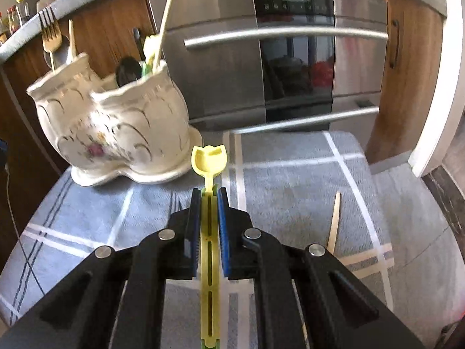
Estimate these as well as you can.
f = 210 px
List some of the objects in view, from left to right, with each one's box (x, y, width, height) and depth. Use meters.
1. black spoon: [115, 56, 27, 31], 0.198 m
2. wooden chopstick: [327, 191, 14, 64], 0.138 m

